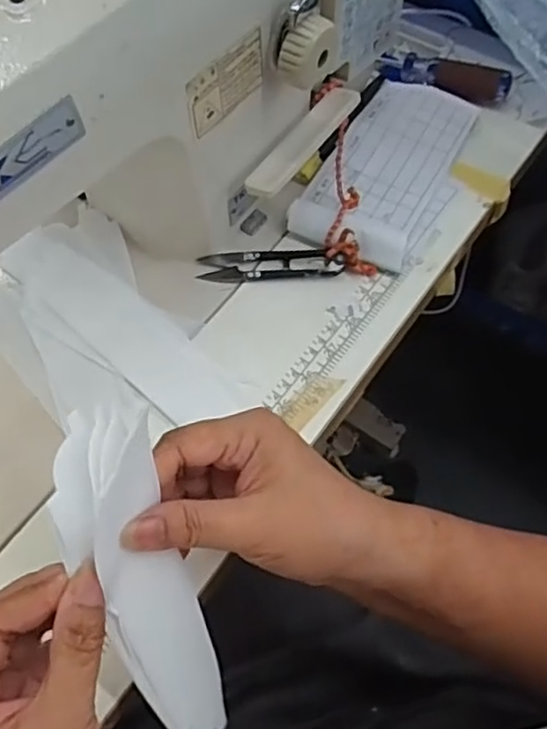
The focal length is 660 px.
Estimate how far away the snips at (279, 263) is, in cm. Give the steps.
Opposite edges: (198, 275), (345, 267)
Actual span ≈ 10.4 cm
Apparent span = sqrt((345 - 198)^2 + (275 - 267)^2) = 147 px
Depth = focal length * actual span / apparent span = 660 * 10.4 / 147 = 46.7 cm
